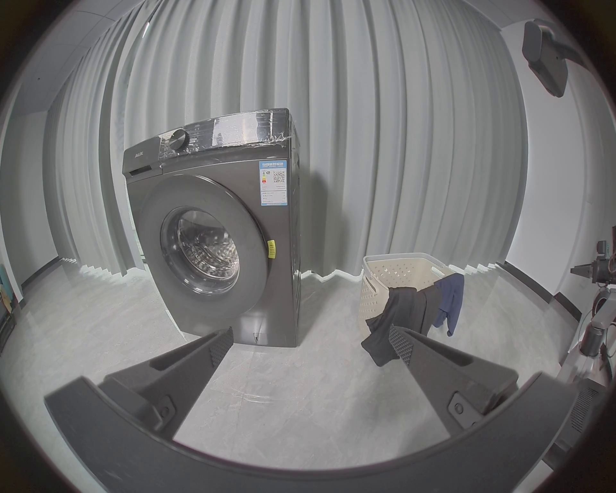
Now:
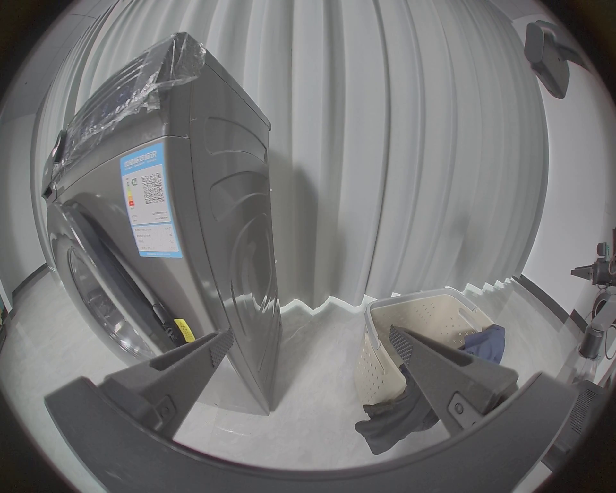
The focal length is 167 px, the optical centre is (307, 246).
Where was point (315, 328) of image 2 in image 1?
[326, 292]
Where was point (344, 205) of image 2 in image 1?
[346, 198]
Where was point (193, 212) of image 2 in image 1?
[291, 188]
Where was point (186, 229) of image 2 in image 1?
[290, 193]
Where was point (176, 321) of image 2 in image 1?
[268, 242]
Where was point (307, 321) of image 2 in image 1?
[319, 288]
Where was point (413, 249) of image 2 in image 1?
[400, 232]
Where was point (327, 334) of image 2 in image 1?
[335, 295]
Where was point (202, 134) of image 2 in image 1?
[292, 157]
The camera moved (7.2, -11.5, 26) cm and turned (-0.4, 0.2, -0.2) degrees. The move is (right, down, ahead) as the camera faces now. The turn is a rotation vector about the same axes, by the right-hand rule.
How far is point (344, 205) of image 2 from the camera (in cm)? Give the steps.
Match in image 1: (346, 198)
Lens distortion: small
Without the rotation = (346, 198) rotated by (0.4, -0.2, 0.2) degrees = (346, 197)
Shift in y = 197 - 205 = -8 px, too small to triangulate
Depth ≈ 71.0 cm
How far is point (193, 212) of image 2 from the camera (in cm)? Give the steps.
Match in image 1: (291, 188)
Lens distortion: too large to triangulate
Depth ≈ 14.3 cm
